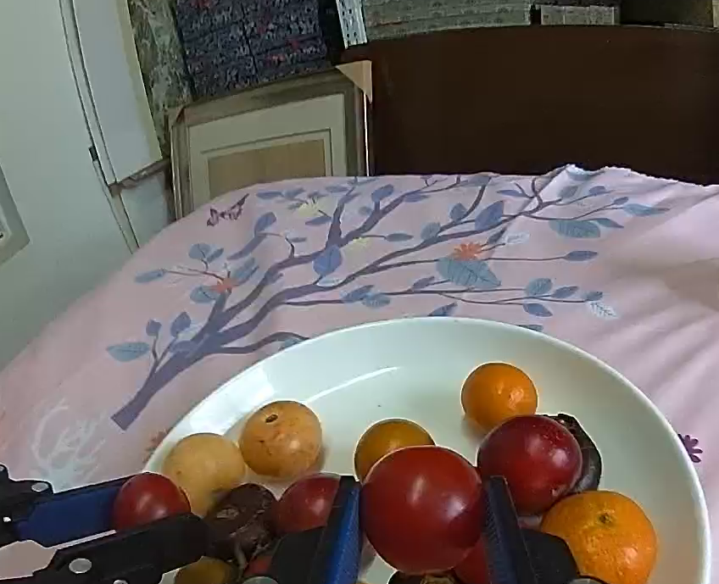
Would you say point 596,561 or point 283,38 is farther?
point 283,38

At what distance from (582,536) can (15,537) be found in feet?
0.658

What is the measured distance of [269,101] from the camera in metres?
1.299

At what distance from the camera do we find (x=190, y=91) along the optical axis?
5.117ft

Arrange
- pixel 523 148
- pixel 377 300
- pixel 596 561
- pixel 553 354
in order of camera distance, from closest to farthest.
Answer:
pixel 596 561 < pixel 553 354 < pixel 377 300 < pixel 523 148

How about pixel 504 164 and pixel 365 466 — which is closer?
pixel 365 466

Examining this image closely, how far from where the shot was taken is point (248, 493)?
22.4cm

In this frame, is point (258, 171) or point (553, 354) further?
point (258, 171)

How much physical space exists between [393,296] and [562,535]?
0.265 metres

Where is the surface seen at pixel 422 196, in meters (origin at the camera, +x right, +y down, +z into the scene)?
(0.065, -0.102, 0.542)

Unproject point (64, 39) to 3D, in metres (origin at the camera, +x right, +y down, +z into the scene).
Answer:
(-0.833, -0.721, 1.161)

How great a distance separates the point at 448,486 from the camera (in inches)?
4.29

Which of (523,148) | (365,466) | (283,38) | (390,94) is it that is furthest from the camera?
(283,38)

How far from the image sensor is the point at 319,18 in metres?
1.250

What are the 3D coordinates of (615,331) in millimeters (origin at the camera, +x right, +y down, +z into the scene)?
(165, 23, 308)

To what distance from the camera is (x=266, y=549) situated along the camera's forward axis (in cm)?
19.2

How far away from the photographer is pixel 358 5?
1.143 metres

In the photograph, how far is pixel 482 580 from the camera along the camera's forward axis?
15.6 centimetres

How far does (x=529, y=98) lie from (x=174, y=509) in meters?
1.082

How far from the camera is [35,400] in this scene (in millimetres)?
381

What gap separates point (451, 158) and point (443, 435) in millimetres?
995

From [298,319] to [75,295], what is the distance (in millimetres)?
1181

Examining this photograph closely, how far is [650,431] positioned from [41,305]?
1424mm
